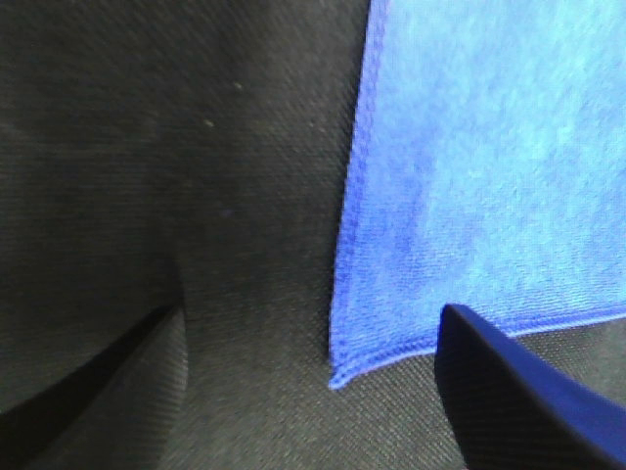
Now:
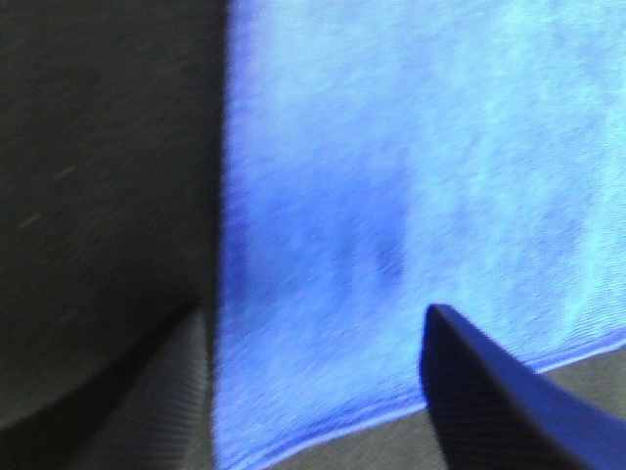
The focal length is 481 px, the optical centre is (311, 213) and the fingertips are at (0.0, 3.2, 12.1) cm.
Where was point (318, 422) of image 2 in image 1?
[411, 340]
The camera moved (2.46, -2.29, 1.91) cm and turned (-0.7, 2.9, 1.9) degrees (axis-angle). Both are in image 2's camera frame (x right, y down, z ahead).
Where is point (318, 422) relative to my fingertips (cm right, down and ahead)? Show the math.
Same point in image 1: (411, 340)
Lens distortion: small
Corrected for the turn = (411, 340) rotated by (0.7, -2.9, -1.9) degrees = (390, 330)
Disparity in y = 330 - 422 = -92 px
Pixels from centre = 330 - 213 = 117 px
Depth = (focal length · move down - pixels from centre · move ahead) / disparity = (481 · (-2.29) - 117 · 1.91) / (-92) = (-1101.49 - 223.47) / (-92) = -1324.96 / (-92) = 14.4 cm
Right of the camera = (x - centre x) · depth / focal length = (318 - 311) · 14.4 / 481 = 0.2 cm
Down from the camera = (y - centre y) · depth / focal length = (422 - 213) · 14.4 / 481 = 6.3 cm
Offset = (right, down, depth) - fingertips = (0.2, 6.3, 14.4) - (0.0, 3.2, 12.1) = (0.2, 3.1, 2.3) cm
If I closed now, would that point be between the fingertips? no
